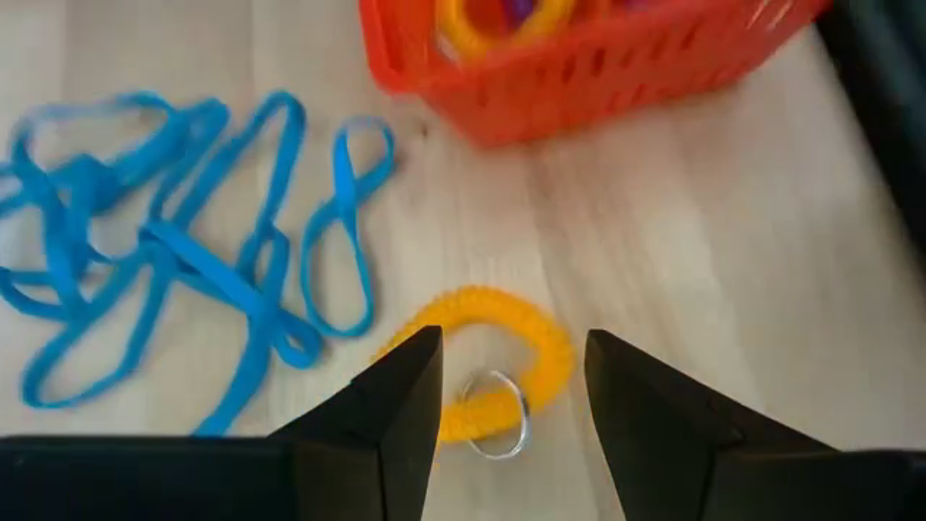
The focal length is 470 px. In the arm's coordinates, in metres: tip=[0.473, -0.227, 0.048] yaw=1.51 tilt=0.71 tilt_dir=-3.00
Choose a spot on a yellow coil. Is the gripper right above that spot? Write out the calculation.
Yellow coil: pixel (485, 363)
Where the gripper would land: (521, 368)
Error right in the picture: about -0.012 m
Error up in the picture: about 0.002 m
Picture right, in the arm's axes = (cos(yaw), sin(yaw)) = (cos(1.51), sin(1.51)) = (0.061, 0.998)
Picture up, in the arm's axes = (-sin(yaw), cos(yaw)) = (-0.998, 0.061)
Move = error right * picture right + error up * picture up = -0.012 * (0.061, 0.998) + 0.002 * (-0.998, 0.061) = (-0.003, -0.012) m
Goal = tip + move = (0.473, -0.227) + (-0.003, -0.012) = (0.470, -0.239) m
Length of the move = sqrt((-0.003)^2 + (-0.012)^2) = 0.012 m
Lined up (within 0.02 m)? 0.012 < 0.02, so yes
